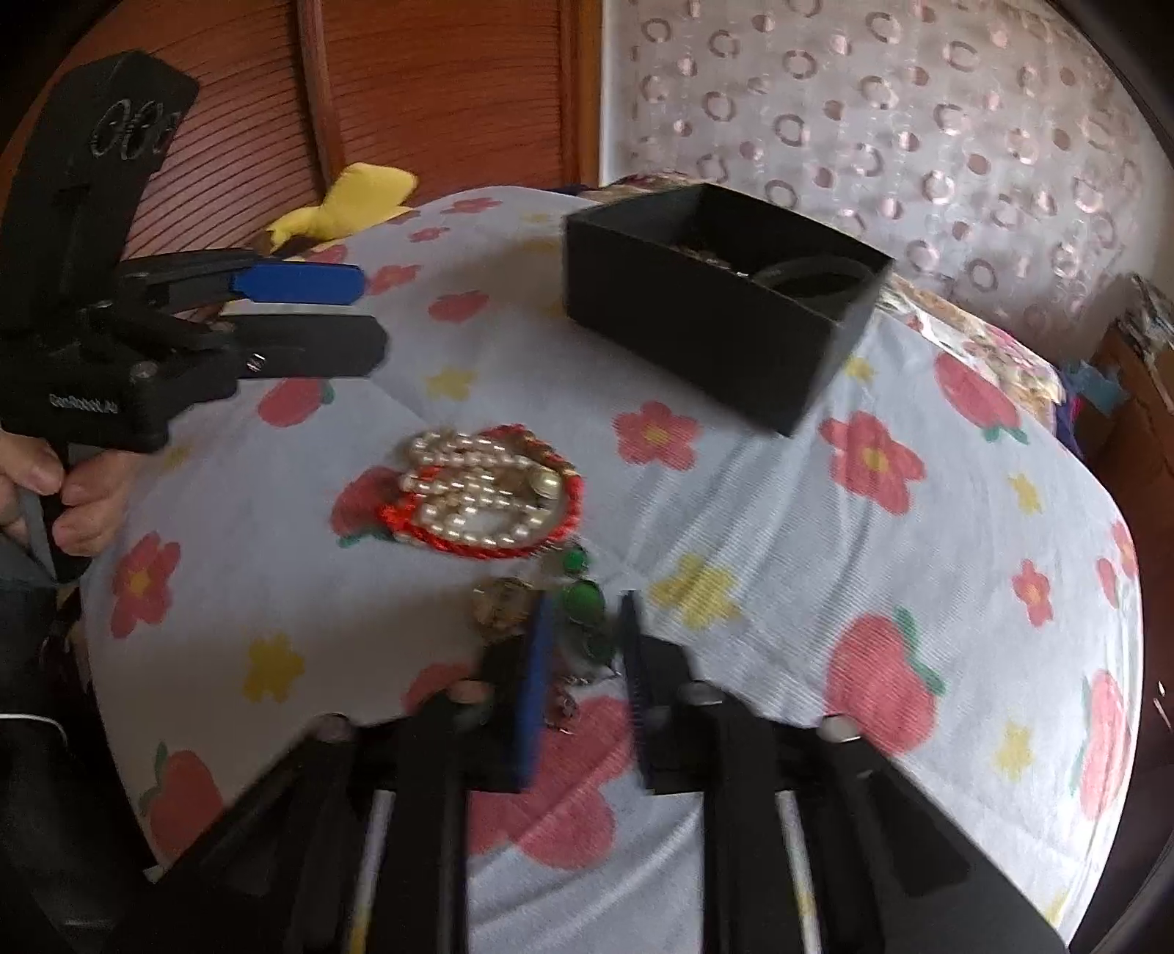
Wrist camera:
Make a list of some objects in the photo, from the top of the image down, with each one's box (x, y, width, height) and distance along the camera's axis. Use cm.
- yellow cloth: [267, 163, 151, 87], 49.1 cm
- black box: [564, 184, 329, 250], 14.0 cm

